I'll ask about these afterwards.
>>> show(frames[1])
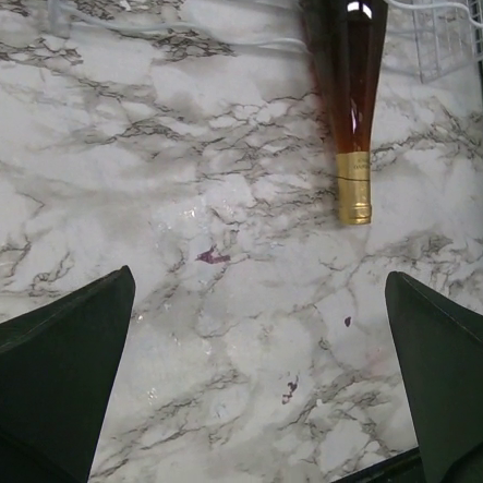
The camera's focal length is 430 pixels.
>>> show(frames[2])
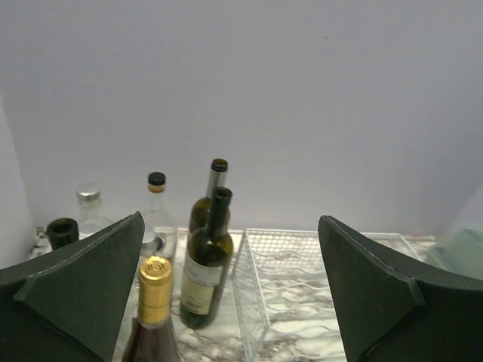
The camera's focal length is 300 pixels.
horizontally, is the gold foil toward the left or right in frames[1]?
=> right
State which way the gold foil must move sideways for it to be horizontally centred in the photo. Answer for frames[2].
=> right
